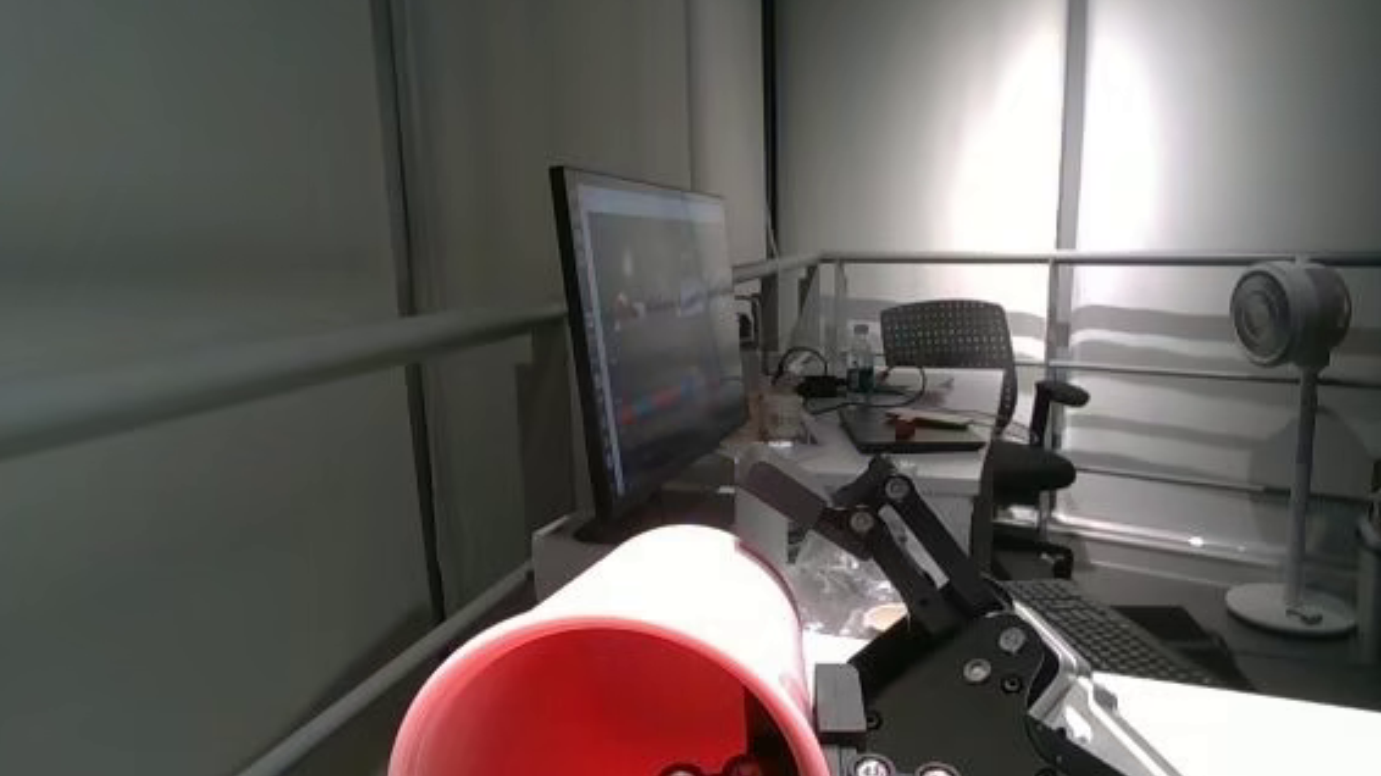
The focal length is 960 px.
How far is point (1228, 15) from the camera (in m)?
2.67
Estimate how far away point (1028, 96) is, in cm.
290.5
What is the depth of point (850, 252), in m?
3.11
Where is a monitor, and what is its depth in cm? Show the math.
Location: (642, 247)
Edges: (635, 181), (673, 474)
Span in the image = sqrt((673 - 635)**2 + (474 - 181)**2) = 295 px
Physical span ~ 36.9 cm
Distance from the camera = focal length * physical span / span in the image = 960 * 36.9 / 295 = 120.1 cm
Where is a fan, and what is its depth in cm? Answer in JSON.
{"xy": [1287, 303], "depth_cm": 240.6}
